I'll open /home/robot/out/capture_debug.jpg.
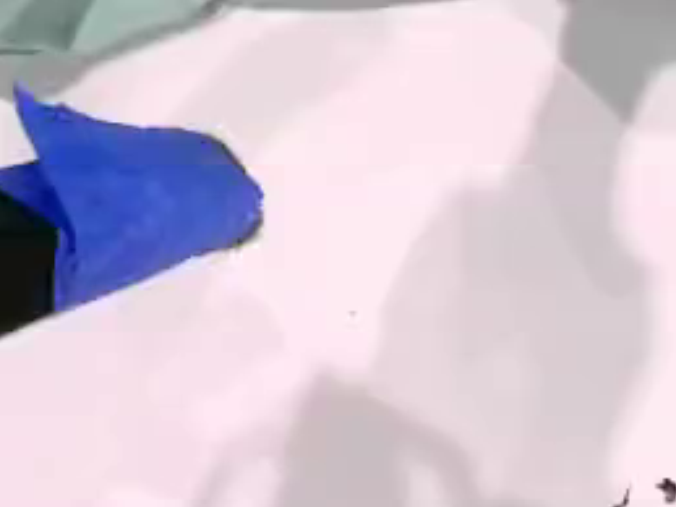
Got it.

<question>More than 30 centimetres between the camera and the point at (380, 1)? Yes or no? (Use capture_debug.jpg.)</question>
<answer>No</answer>
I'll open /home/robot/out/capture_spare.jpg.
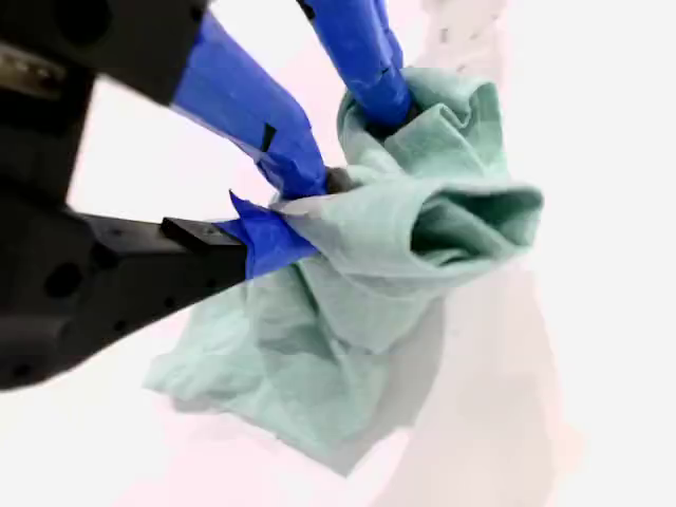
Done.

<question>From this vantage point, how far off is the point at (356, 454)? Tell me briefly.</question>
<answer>About 16.8 centimetres.</answer>
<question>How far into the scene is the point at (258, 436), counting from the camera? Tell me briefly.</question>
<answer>About 19.6 centimetres.</answer>
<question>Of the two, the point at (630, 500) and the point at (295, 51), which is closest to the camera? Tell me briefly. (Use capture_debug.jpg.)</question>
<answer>The point at (630, 500) is closer to the camera.</answer>
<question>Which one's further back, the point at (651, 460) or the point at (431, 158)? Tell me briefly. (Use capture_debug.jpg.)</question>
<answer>It's the point at (431, 158).</answer>
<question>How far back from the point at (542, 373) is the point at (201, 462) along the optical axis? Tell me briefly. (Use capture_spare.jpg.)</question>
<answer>That's about 6.8 centimetres.</answer>
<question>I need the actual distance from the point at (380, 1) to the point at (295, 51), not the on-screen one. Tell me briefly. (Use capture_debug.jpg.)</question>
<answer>Roughly 1.8 centimetres.</answer>
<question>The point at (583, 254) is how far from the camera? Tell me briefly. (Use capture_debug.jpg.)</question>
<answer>Approximately 14.6 centimetres.</answer>
